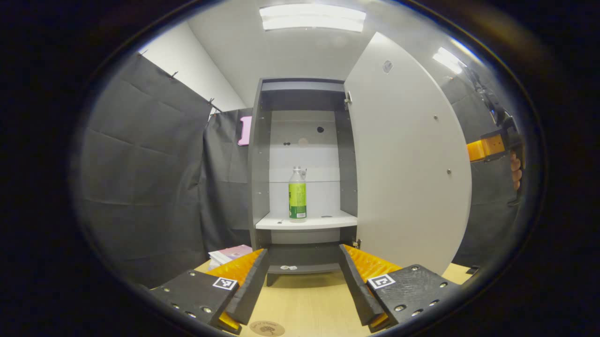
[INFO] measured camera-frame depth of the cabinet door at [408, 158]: 9.7 inches
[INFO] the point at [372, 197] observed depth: 15.1 inches
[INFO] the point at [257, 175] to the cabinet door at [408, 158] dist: 18.8 inches
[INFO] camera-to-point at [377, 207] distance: 14.0 inches
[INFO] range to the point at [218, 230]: 37.8 inches
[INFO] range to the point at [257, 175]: 20.9 inches
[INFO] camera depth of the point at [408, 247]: 8.1 inches
